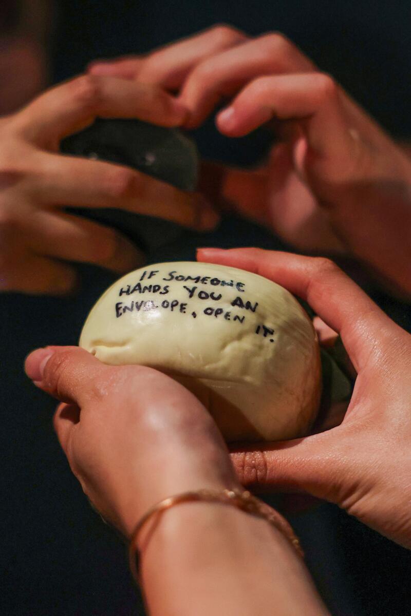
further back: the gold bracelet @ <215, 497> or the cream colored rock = cream colored rock
